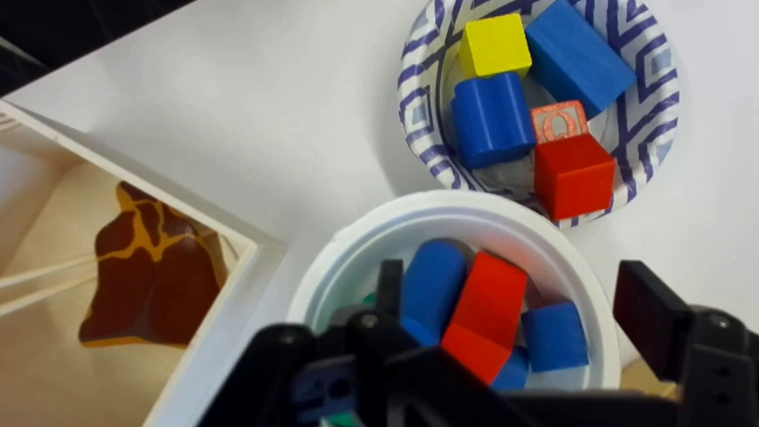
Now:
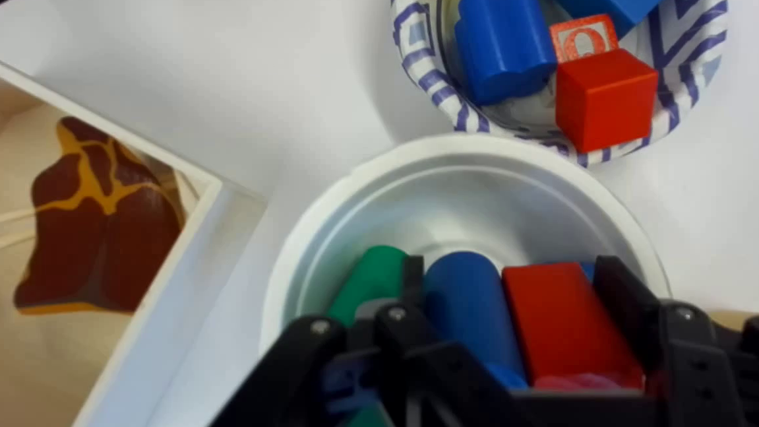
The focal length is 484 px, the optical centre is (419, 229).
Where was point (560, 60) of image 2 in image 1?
[539, 140]
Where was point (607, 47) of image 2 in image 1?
[577, 130]
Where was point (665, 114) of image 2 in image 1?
[624, 188]
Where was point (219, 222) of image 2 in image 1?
[252, 274]
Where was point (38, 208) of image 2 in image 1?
[100, 258]
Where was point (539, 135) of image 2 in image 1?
[520, 198]
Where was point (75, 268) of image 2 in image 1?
[128, 308]
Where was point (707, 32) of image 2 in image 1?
[661, 119]
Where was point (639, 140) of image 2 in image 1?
[602, 210]
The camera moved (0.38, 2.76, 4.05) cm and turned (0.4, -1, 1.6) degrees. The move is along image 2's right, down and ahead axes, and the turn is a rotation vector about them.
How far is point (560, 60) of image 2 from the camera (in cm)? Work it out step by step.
Match in image 1: (539, 140)
Lens distortion: small
With the camera's turn undone = (539, 140) rotated by (-0.4, 1, -1.6) degrees = (545, 140)
Parallax in y = 140 − 60 = 80 px
Pixels from centre = 140 − 229 = -89 px
Depth = (focal length × move down − pixels from centre × move ahead) / parallax = (484 × 2.76 − (-89) × 4.05) / 80 = (1335.84 − (-360.45)) / 80 = 1696.29 / 80 = 21.2 cm
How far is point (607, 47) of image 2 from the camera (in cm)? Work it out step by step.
Match in image 1: (577, 130)
Lens distortion: small
With the camera's turn undone = (577, 130) rotated by (-0.4, 1, -1.6) degrees = (583, 128)
Parallax in y = 128 − 47 = 81 px
Pixels from centre = 128 − 229 = -101 px
Depth = (focal length × move down − pixels from centre × move ahead) / parallax = (484 × 2.76 − (-101) × 4.05) / 81 = (1335.84 − (-409.05)) / 81 = 1744.89 / 81 = 21.5 cm
